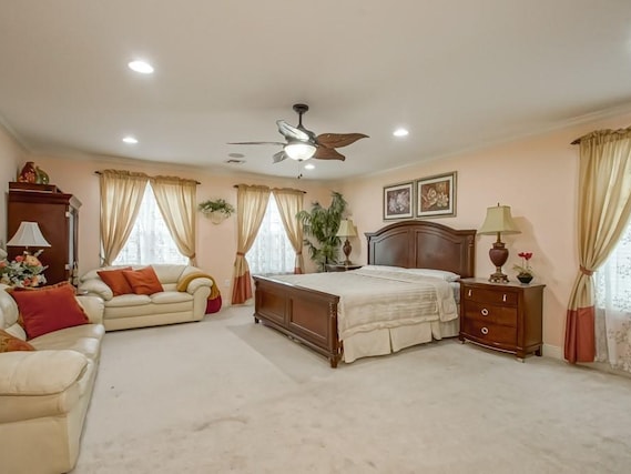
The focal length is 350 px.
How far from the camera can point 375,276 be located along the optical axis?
17.1 ft

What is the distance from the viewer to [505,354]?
156 inches

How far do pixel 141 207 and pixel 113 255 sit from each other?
3.02 ft

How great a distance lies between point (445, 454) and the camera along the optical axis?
212 centimetres

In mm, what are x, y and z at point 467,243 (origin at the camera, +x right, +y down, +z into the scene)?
(2100, 92, 4815)

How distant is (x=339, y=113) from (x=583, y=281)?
3054mm

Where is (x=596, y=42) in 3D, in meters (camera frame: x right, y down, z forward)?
(1.85, -1.28, 2.29)

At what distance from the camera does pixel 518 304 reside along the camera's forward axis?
3765 millimetres

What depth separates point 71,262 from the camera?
4577 millimetres

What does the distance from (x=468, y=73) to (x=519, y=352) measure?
9.54ft

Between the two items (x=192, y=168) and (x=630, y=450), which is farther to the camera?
(x=192, y=168)

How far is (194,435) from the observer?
232 centimetres

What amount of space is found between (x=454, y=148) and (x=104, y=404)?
194 inches

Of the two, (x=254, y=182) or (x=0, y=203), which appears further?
(x=254, y=182)

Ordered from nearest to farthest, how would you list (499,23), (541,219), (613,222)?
(499,23), (613,222), (541,219)

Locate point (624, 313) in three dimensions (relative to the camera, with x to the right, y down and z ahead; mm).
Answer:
(3012, 745, 3379)

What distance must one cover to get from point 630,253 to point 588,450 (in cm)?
215

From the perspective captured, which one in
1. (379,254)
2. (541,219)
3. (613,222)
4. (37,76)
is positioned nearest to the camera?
(37,76)

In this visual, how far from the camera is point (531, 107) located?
3412 mm

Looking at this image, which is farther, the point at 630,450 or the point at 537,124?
the point at 537,124

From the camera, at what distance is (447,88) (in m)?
3.03

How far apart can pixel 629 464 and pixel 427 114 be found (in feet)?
10.3

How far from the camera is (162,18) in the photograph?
2.08 m
